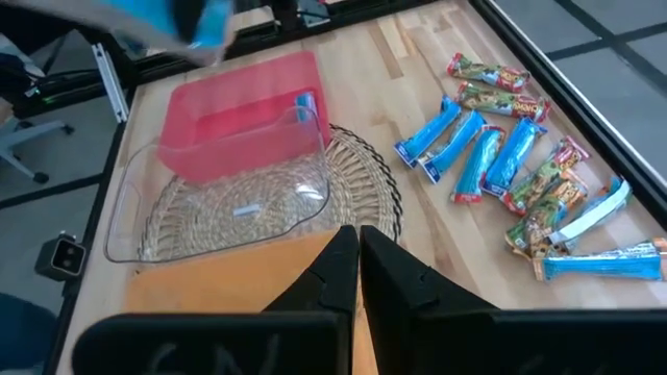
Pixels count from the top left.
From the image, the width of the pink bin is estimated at 26 cm.
